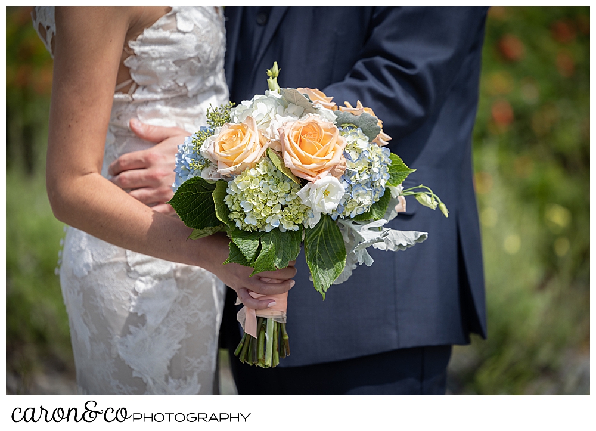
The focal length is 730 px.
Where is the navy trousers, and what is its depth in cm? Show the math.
Location: (352, 374)
Edge pixels: (236, 381), (445, 369)
Apparent size = sqrt((445 - 236)^2 + (381 - 369)^2) = 209 px
Real size ≈ 34.3 cm
Distance from the camera = focal length * real size / apparent size = 730 * 34.3 / 209 = 119.8 cm
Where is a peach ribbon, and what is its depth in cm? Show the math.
Location: (270, 312)
Edge pixels: (239, 322), (287, 300)
Apparent size = sqrt((287 - 239)^2 + (322 - 300)^2) = 53 px
Real size ≈ 7.5 cm
Distance from the camera = focal length * real size / apparent size = 730 * 7.5 / 53 = 103.3 cm
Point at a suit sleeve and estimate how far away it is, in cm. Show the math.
Location: (410, 62)
Edge pixels: (337, 103), (486, 8)
Apparent size = sqrt((486 - 337)^2 + (103 - 8)^2) = 177 px
Real size ≈ 26.8 cm
Distance from the camera = focal length * real size / apparent size = 730 * 26.8 / 177 = 110.5 cm
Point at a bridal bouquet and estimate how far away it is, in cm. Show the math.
Location: (294, 194)
Edge pixels: (260, 366), (315, 89)
Apparent size = sqrt((315 - 260)^2 + (366 - 89)^2) = 282 px
Real size ≈ 36.9 cm
Distance from the camera = focal length * real size / apparent size = 730 * 36.9 / 282 = 95.5 cm
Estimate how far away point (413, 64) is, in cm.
109.1
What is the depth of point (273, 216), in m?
0.932
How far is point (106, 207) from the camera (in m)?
1.039
